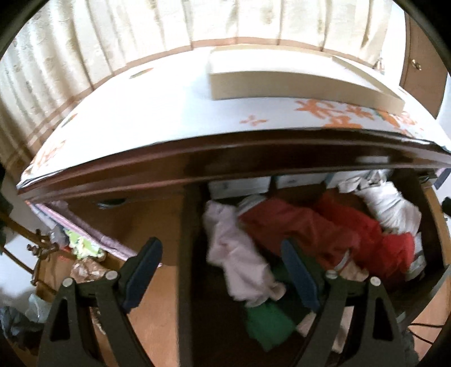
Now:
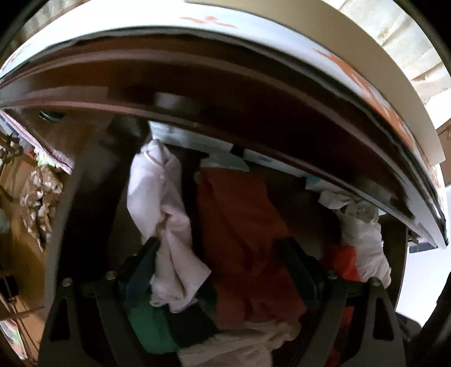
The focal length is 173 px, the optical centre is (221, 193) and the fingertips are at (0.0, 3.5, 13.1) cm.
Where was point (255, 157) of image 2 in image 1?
[285, 183]
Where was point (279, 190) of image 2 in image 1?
[308, 197]
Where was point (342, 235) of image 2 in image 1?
[368, 206]
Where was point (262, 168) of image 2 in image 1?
[293, 188]
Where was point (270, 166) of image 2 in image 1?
[298, 184]
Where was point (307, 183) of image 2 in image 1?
[327, 184]
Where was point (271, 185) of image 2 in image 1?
[302, 197]
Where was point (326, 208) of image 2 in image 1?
[347, 193]
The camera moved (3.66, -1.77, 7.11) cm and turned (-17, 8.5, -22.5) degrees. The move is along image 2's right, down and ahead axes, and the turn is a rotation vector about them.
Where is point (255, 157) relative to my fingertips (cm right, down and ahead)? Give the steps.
Same point in image 1: (285, 183)
Lens distortion: too large to triangulate
Depth by eye ≈ 18.6 cm
Right of the camera = (x − centre x) × depth ÷ focal length = (255 − 221) × 18.6 ÷ 173 = 3.7 cm
Down from the camera = (y − centre y) × depth ÷ focal length = (157 − 193) × 18.6 ÷ 173 = -3.9 cm
From the fingertips = (right, down, depth) − fingertips = (3.7, -3.9, 18.6) − (0.0, 3.5, 13.1) = (3.7, -7.4, 5.5) cm
Between the fingers? no
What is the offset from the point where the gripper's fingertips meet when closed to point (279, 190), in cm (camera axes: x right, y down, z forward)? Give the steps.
Same point in image 1: (308, 197)
Lens distortion: too large to triangulate
Depth by eye ≈ 18.7 cm
Right of the camera ≈ 6.5 cm
Down from the camera ≈ -0.3 cm
From the fingertips = (right, down, depth) − fingertips = (6.5, -0.3, 18.7) − (0.0, 3.5, 13.1) = (6.5, -3.8, 5.6) cm
Between the fingers? no
